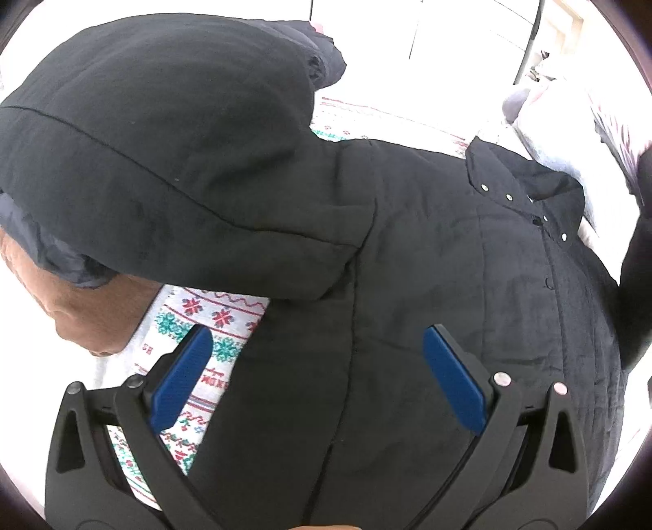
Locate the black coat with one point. x=408, y=265
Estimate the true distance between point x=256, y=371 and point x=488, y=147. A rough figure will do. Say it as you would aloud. nineteen inches
